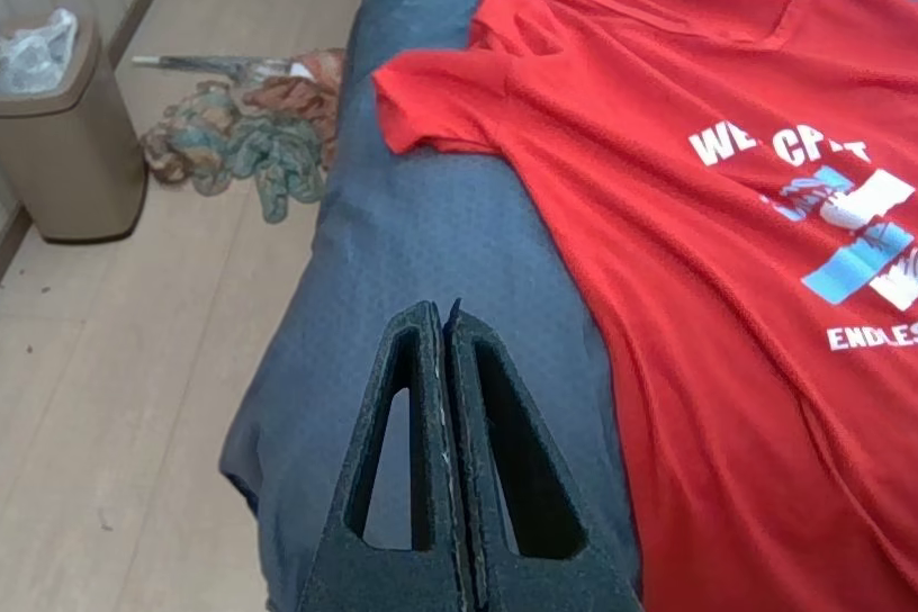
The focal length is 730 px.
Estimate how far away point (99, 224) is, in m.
1.293
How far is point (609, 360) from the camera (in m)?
0.410
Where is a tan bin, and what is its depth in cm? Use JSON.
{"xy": [54, 135], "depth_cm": 111.0}
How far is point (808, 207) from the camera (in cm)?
42.3
